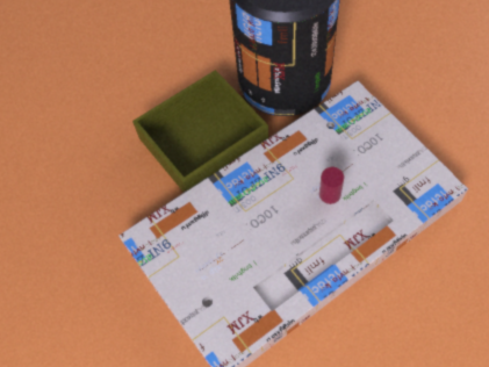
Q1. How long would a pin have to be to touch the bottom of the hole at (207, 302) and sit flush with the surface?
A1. 0.006 m.

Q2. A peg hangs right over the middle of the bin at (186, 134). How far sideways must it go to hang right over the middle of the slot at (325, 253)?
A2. 0.132 m.

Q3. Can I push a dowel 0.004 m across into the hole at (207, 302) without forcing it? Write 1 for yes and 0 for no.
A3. 1

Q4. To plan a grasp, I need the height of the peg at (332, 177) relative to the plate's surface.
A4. 0.025 m.

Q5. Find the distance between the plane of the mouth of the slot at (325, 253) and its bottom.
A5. 0.005 m.

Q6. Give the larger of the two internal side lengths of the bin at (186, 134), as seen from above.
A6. 0.069 m.

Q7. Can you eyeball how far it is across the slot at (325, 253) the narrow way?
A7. 0.020 m.

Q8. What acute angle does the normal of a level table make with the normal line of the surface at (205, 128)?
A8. 0°.

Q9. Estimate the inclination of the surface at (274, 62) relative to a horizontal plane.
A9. 90°.

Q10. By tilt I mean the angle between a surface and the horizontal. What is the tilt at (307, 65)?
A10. 90°.

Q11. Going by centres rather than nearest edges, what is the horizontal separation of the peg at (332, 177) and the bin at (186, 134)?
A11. 0.108 m.

